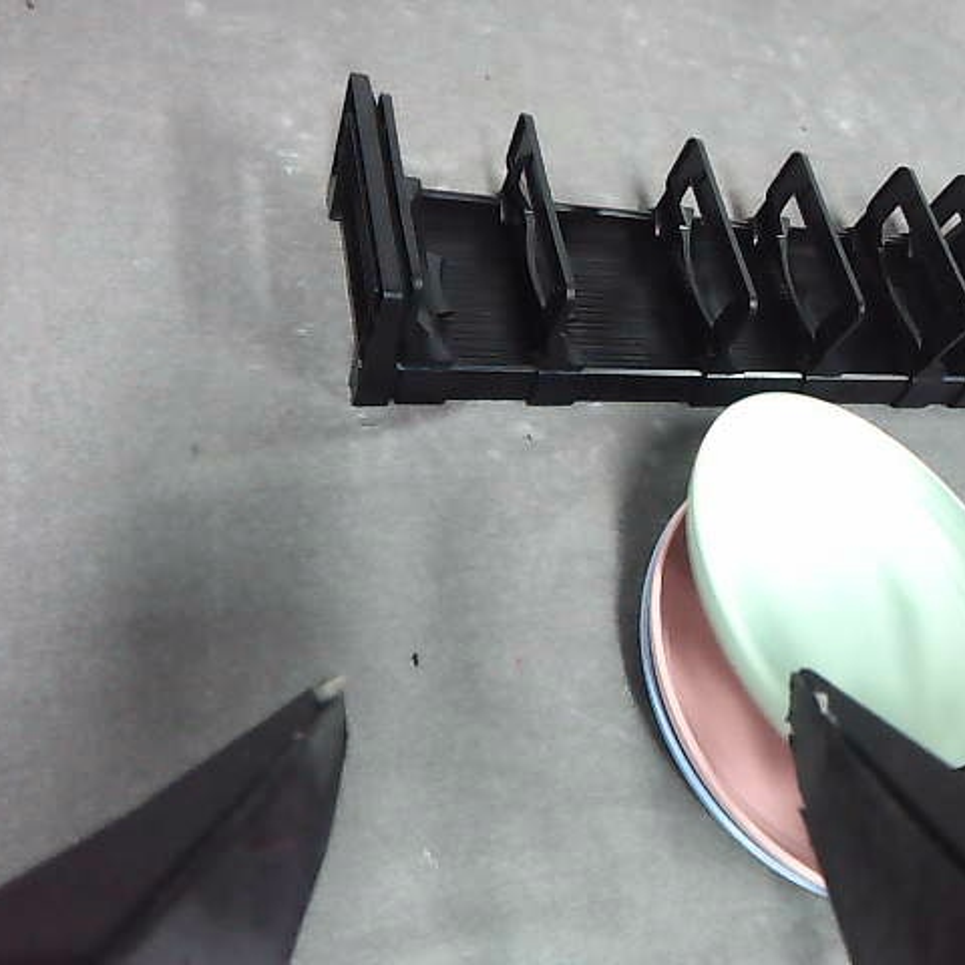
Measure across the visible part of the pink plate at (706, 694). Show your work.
Actual size ~ 12.6 cm
Edge pixels: (657, 569), (787, 865)
Size in pixels = sqrt((787 - 657)**2 + (865 - 569)**2) = 323 px
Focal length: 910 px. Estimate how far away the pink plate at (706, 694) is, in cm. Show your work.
Depth = focal length * actual size / size in pixels = 910 * 12.6 / 323 = 35.5 cm
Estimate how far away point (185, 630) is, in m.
0.338
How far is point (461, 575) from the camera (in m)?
0.386
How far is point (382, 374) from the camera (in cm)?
39.0
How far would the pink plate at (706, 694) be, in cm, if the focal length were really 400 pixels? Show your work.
Depth = focal length * actual size / size in pixels = 400 * 12.6 / 323 = 15.6 cm
